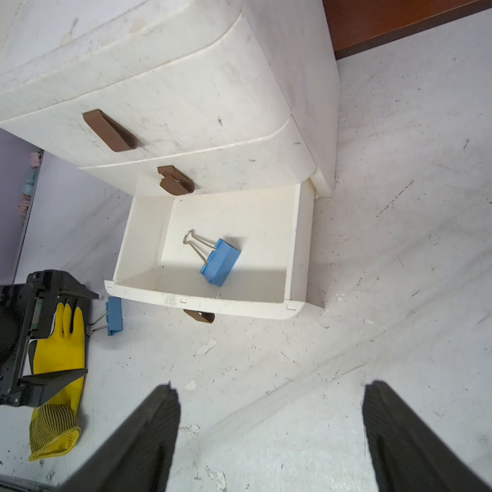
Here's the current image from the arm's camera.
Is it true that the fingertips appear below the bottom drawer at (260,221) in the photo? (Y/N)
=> Y.
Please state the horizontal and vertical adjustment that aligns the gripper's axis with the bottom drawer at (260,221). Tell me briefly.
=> Move 1.2 cm left and 5.7 cm down.
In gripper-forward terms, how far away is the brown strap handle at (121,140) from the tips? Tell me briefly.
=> 16.1 cm forward.
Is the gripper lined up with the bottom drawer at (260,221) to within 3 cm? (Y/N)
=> N
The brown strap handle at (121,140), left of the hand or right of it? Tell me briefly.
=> My answer: left.
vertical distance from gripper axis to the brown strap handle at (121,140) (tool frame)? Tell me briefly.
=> Target offset 5.7 cm up.
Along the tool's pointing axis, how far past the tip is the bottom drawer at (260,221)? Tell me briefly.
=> It's 28.4 cm.
